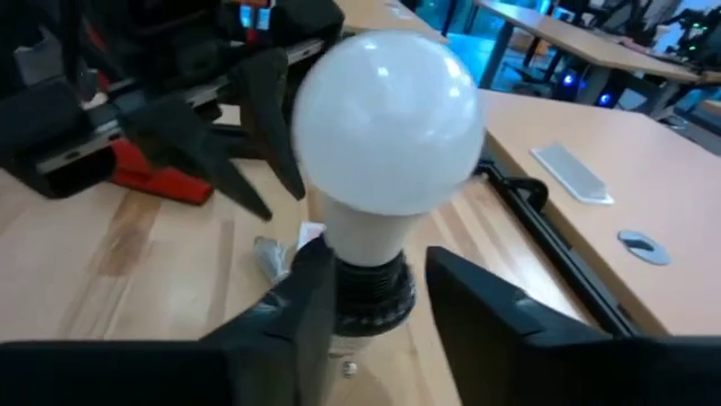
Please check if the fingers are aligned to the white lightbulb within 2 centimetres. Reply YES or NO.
NO.

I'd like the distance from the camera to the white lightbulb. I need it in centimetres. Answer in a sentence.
The camera sees the white lightbulb at a depth of 9.8 centimetres.

